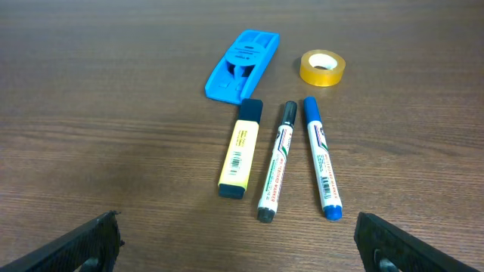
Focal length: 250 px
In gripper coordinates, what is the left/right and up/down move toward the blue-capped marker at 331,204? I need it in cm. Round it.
7 cm to the right, 6 cm down

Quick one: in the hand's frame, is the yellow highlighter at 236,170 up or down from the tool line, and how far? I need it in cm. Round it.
5 cm down

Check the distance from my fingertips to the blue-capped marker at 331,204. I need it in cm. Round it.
13 cm

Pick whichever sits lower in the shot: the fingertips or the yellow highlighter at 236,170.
The fingertips

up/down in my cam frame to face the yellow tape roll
Up

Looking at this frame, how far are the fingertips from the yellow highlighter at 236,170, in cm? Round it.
13 cm

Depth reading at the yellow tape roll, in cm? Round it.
30 cm

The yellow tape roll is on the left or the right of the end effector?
Right

